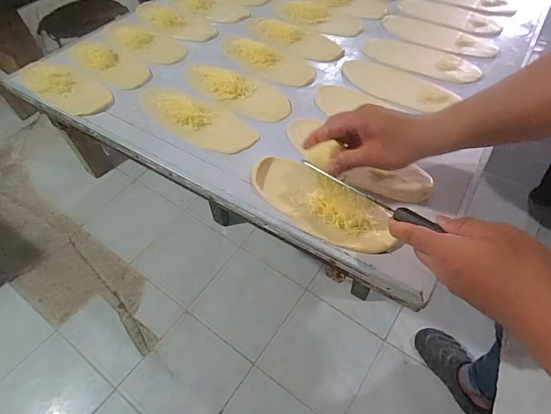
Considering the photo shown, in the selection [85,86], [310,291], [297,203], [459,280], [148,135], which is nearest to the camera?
[459,280]

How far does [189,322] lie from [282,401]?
1.325ft

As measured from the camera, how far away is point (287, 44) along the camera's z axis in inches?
27.48

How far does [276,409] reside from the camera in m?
1.036

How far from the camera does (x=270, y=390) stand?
1.061 metres

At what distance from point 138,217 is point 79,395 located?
703 millimetres

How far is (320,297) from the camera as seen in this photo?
1235 mm

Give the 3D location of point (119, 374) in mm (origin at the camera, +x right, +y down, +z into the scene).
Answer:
(-495, 530, 1097)

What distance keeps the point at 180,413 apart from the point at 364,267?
917mm

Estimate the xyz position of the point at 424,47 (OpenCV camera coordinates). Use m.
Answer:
(0.290, -0.312, 0.676)

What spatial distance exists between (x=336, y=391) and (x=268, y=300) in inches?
14.31

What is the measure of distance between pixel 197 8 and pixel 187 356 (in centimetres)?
101.6

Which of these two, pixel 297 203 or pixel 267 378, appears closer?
pixel 297 203

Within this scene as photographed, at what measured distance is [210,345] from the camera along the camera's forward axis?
1.169 metres

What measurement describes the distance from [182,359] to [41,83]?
0.894 meters

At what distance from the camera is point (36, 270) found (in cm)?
132.7

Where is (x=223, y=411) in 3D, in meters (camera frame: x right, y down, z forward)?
(-0.154, 0.612, 1.038)

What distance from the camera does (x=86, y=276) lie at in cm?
130.6

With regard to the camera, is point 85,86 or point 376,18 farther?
point 376,18

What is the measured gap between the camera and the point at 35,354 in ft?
3.752

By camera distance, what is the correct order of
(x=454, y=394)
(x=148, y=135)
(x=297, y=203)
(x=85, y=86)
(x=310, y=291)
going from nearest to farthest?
1. (x=297, y=203)
2. (x=148, y=135)
3. (x=85, y=86)
4. (x=454, y=394)
5. (x=310, y=291)

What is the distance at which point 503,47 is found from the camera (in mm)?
673

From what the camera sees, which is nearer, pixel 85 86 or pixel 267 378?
pixel 85 86
